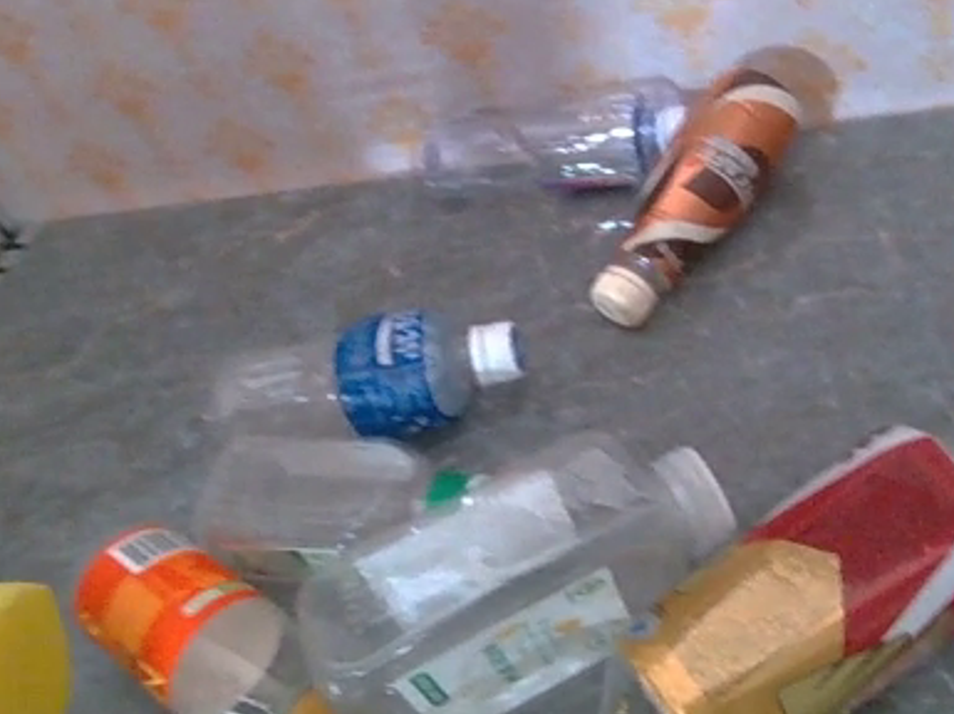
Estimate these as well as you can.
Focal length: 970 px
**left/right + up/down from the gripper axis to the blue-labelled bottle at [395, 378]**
Left 7.5 cm / down 18.8 cm.

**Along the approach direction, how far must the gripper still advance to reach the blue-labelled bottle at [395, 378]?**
33.9 cm.

